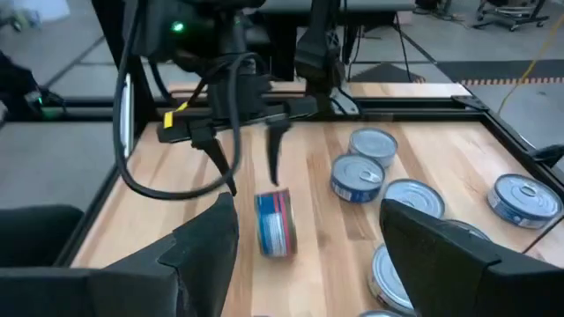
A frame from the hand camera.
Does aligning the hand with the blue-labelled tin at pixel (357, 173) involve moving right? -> yep
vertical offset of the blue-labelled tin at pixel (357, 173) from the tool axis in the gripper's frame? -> 5.0 inches down
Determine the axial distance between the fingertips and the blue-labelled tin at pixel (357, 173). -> around 12.9 inches
